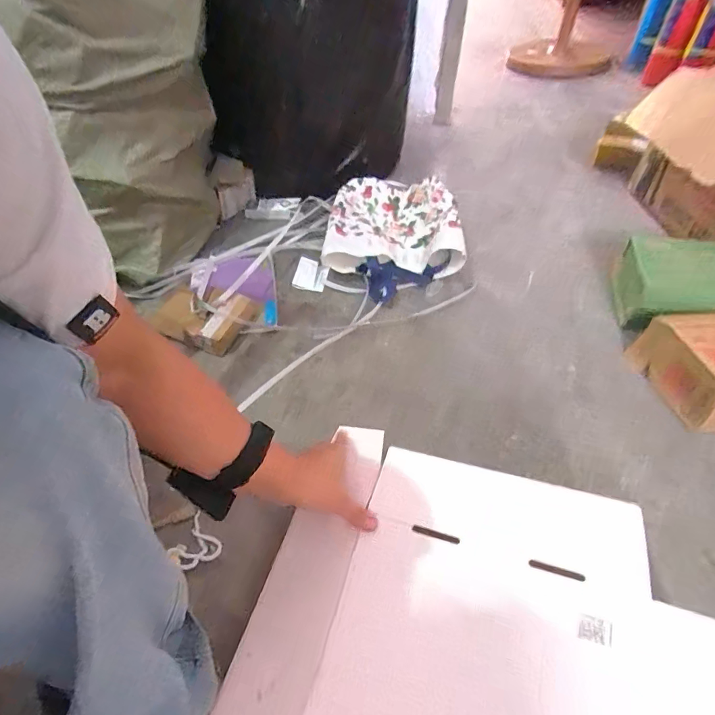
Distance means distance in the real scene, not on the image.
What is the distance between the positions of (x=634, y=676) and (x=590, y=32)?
8.534ft

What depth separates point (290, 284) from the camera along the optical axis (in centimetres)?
94.2

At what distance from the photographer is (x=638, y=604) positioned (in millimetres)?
411

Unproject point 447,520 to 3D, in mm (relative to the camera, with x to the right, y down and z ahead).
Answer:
(96, 178, 475)

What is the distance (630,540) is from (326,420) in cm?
43.8

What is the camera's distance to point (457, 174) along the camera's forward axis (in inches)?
52.98

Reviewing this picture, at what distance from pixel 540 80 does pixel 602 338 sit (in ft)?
4.680

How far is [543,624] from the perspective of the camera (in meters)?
0.410

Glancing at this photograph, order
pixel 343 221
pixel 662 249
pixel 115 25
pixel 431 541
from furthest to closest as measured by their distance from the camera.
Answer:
1. pixel 343 221
2. pixel 662 249
3. pixel 115 25
4. pixel 431 541

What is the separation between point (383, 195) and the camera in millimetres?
1102

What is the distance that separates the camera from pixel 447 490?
19.60 inches

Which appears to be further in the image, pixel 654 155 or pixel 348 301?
pixel 654 155

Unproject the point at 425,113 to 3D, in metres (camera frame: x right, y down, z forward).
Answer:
(0.229, -0.849, 1.580)

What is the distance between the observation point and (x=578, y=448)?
0.666 m

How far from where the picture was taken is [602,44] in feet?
7.022

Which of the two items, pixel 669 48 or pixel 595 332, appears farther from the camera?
pixel 669 48

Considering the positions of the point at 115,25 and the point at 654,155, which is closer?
the point at 115,25

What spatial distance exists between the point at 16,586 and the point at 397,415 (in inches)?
23.27

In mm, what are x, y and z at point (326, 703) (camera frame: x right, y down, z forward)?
(-31, 328, 394)

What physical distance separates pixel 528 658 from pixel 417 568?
121mm

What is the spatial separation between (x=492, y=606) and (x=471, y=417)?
0.325 metres

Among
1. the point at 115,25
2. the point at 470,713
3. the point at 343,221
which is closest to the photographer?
the point at 470,713

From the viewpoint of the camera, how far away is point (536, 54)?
176.4cm
